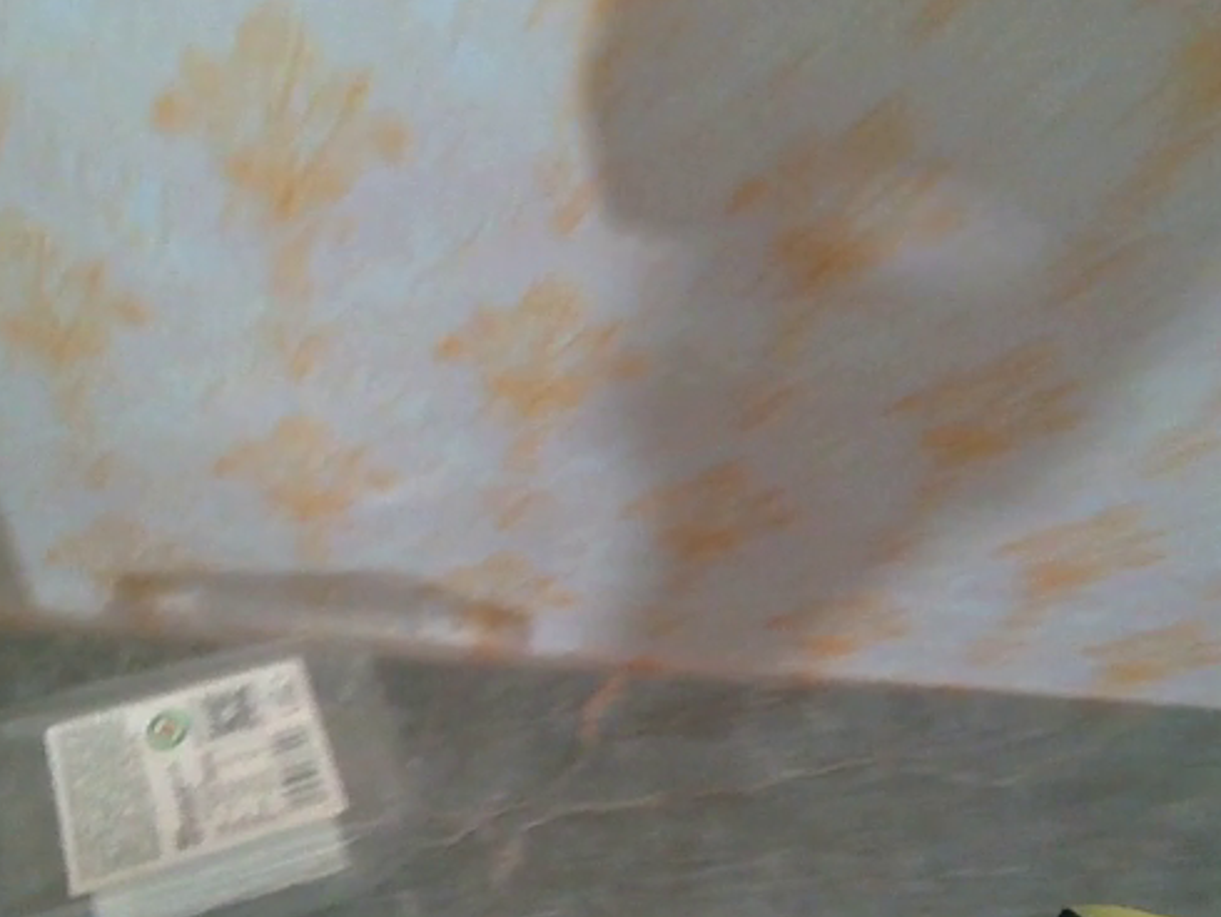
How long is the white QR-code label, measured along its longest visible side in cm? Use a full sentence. At full length, the white QR-code label measures close to 8.5 centimetres.
